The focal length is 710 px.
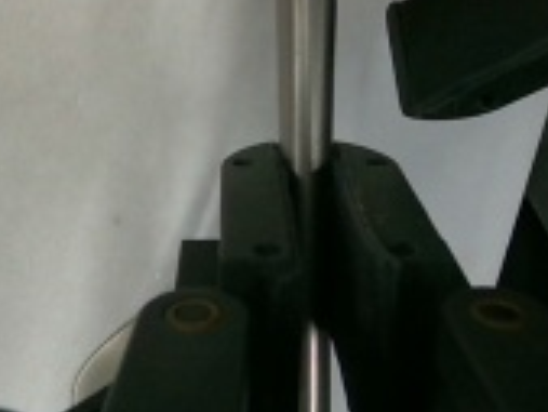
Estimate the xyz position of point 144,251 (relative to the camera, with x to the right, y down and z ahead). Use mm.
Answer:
(-26, 9, 144)

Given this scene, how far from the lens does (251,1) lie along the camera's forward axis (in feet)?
0.469

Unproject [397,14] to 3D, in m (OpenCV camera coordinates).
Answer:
(0.020, -0.031, 0.114)

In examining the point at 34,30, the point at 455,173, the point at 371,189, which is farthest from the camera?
the point at 455,173

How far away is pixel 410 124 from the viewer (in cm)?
15.6

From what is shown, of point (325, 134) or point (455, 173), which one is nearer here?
point (325, 134)

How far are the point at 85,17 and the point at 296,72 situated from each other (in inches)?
2.49

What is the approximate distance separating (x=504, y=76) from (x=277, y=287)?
5.2 cm

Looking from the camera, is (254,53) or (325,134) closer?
(325,134)

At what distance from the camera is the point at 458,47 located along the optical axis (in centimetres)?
10.6

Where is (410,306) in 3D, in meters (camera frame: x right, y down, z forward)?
(0.014, 0.010, 0.072)

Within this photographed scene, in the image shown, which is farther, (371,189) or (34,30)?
(34,30)

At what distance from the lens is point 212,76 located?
0.468 feet

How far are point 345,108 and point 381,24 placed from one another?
2.0cm

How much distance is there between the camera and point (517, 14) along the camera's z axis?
0.332ft

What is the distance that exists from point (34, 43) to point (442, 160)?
0.091 metres

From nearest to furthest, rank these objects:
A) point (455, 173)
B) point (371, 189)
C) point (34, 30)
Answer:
1. point (371, 189)
2. point (34, 30)
3. point (455, 173)

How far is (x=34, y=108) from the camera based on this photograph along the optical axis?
13.4 cm

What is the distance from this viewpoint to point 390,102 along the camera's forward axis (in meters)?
0.154

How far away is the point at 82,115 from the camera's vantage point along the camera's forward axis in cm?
13.7

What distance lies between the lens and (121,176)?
140mm

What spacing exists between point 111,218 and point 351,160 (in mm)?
65

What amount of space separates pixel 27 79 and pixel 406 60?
72 mm
